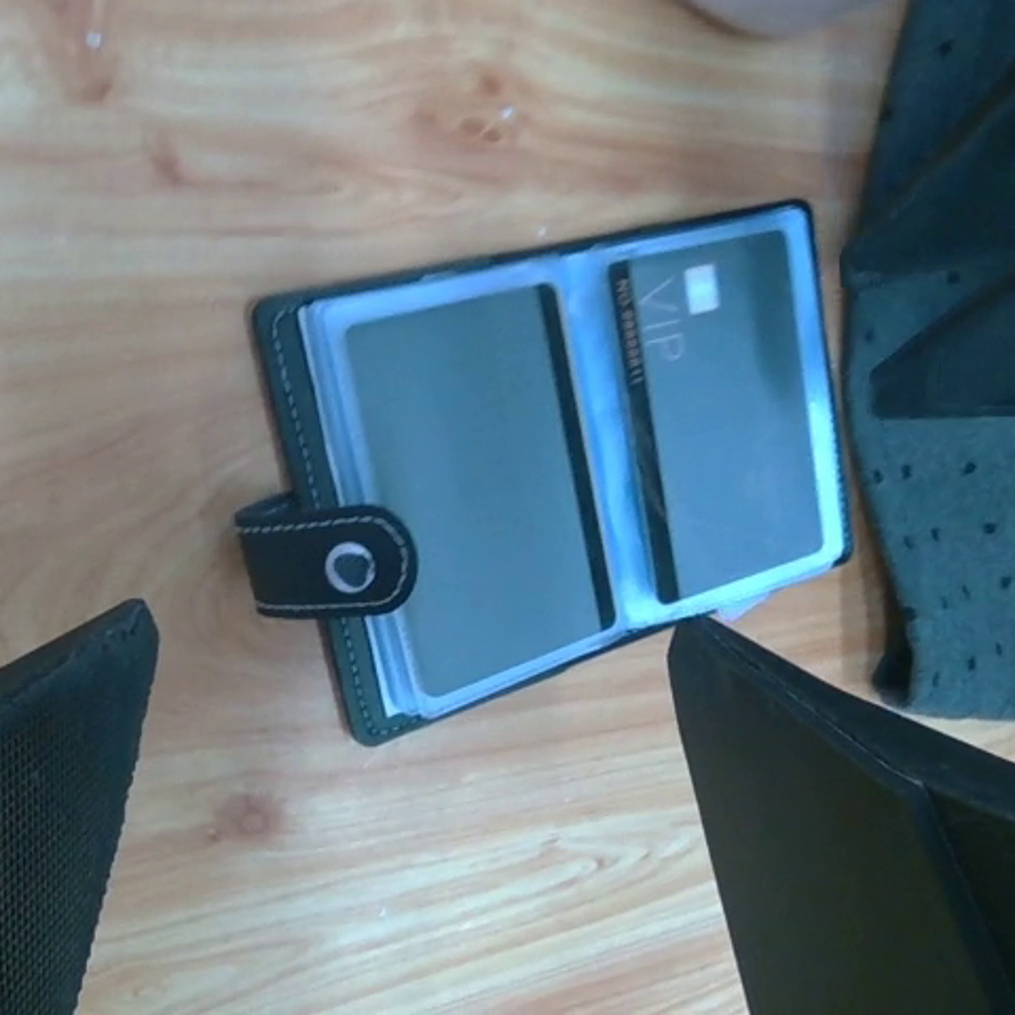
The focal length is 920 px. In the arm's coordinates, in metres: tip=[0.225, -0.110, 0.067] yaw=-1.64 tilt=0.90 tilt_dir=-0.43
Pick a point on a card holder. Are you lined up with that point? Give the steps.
Card holder: pixel (555, 411)
Where the gripper would land if it went straight down: (362, 608)
Gap right in the picture ≈ 0.056 m
Gap up in the picture ≈ 0.040 m
Picture right, in the arm's axes = (cos(yaw), sin(yaw)) = (cos(-1.64), sin(-1.64)) = (-0.069, -0.998)
Picture up, in the arm's axes = (-sin(yaw), cos(yaw)) = (0.998, -0.069)
Move = gap right · picture right + gap up · picture up = 0.056 · (-0.069, -0.998) + 0.040 · (0.998, -0.069) = (0.036, -0.059) m
Target = tip + move = (0.225, -0.110) + (0.036, -0.059) = (0.261, -0.169) m
Length of the move = √(0.036² + (-0.059)²) = 0.069 m
Lined up (within 0.02 m)? 0.069 ≥ 0.02, so no
